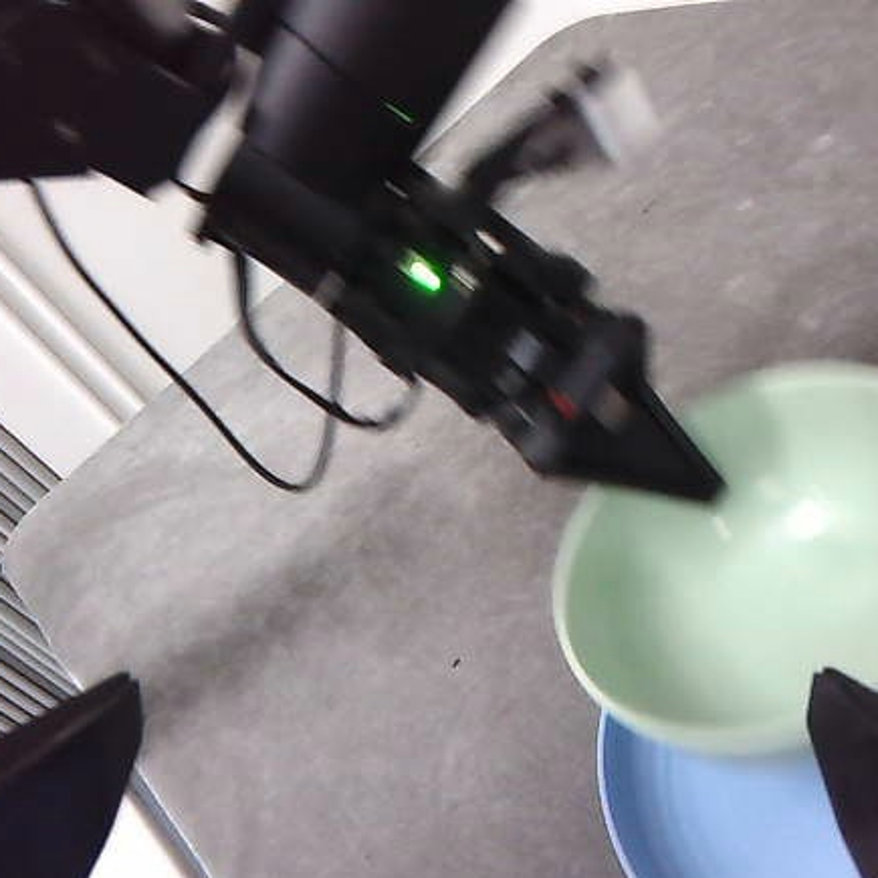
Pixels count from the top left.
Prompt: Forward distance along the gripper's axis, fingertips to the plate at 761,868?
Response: Roughly 148 mm

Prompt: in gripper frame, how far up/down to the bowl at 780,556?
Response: Down: 69 mm

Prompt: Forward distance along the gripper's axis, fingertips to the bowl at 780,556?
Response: Roughly 186 mm

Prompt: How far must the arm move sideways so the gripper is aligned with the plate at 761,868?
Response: Right: 101 mm

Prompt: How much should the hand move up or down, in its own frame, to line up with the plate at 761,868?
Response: Down: 173 mm

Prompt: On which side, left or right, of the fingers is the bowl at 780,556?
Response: Right

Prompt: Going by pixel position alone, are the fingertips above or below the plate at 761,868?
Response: Above

